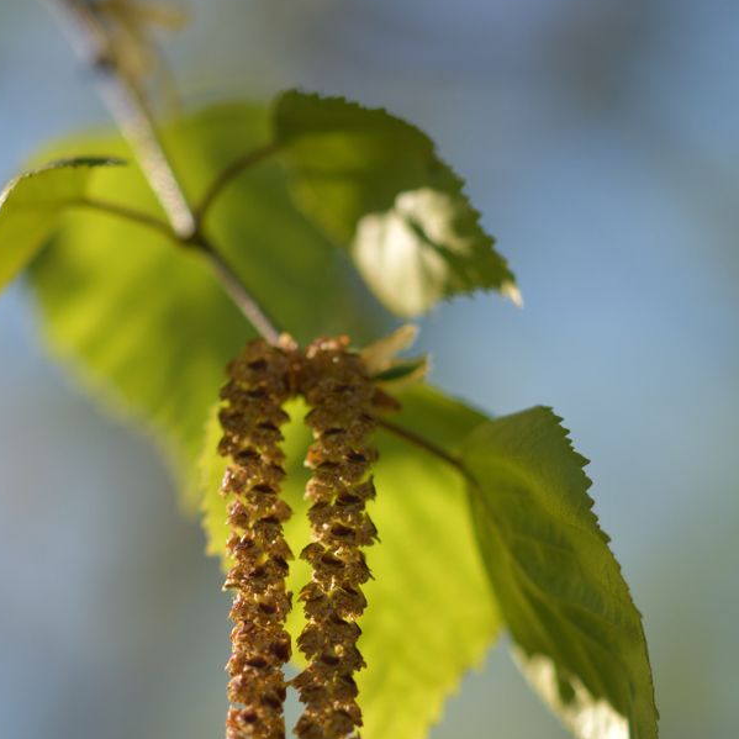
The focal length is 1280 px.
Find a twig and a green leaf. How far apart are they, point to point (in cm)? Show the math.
Twig: pixel (237, 293), depth: about 12.1 cm
Green leaf: pixel (564, 595), depth: about 10.6 cm
Offset across the image: about 4.0 cm
Depth offset = 12.1 - 10.6 = 1.5 cm
Straight-line distance = sqrt(offset across the image^2 + depth offset^2) = sqrt(4.0^2 + 1.5^2) = 4.3 cm
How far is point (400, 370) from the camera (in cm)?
11.2
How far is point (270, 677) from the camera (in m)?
0.091
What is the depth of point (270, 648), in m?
0.092
